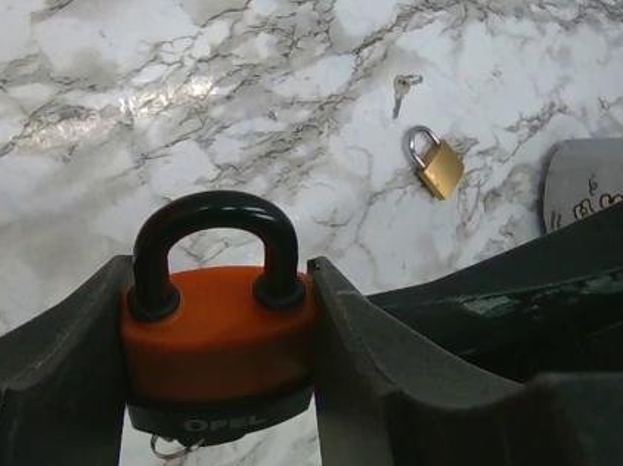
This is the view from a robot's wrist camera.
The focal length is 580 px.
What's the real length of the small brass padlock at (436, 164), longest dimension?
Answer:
5.9 centimeters
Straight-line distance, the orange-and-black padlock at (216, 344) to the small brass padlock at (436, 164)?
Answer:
36.4 centimeters
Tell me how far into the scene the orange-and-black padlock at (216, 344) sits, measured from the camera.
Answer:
11.3 centimeters
